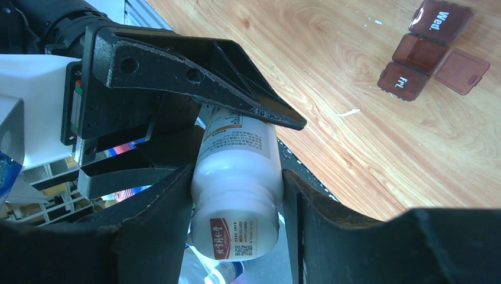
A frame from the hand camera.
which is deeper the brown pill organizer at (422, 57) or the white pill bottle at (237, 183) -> The brown pill organizer
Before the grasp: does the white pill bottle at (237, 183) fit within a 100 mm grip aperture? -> Yes
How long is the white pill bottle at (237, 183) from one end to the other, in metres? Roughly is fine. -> ~0.08 m
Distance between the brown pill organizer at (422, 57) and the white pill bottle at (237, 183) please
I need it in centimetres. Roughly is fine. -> ~23 cm
